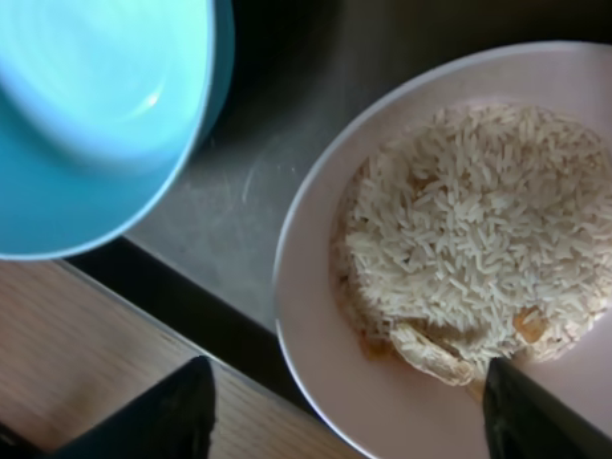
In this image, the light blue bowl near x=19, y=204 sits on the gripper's left.
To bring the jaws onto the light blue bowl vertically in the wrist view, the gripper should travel 2.4 cm up.
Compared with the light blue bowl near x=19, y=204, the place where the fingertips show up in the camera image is lower.
